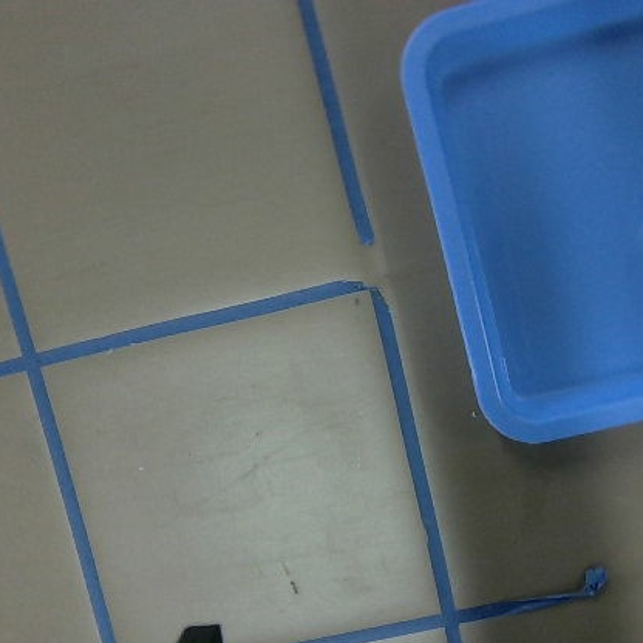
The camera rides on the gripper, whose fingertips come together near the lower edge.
Q1. Find the left/right offset of the blue tray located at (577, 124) relative to the tips of the gripper.
A1. right: 0.106 meters

Q2. how far ahead of the gripper tips is the blue tray along its axis
A2. 0.326 meters

